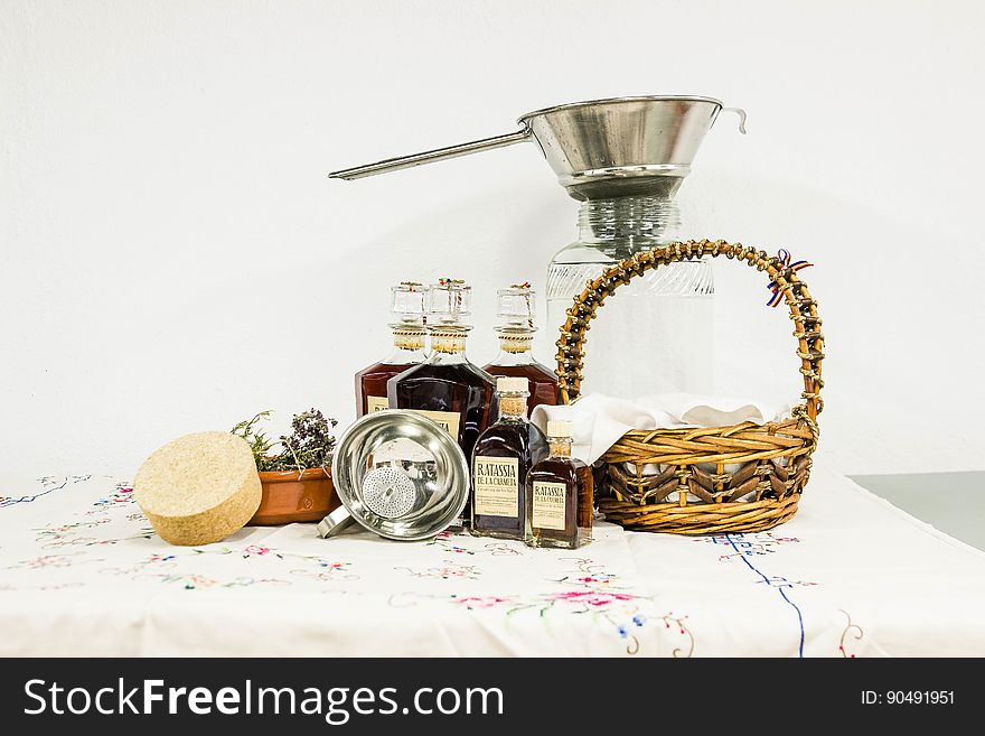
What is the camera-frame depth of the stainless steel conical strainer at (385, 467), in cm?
90.3
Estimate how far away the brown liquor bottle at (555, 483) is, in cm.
84.7
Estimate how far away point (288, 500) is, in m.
0.95
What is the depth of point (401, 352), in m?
0.98
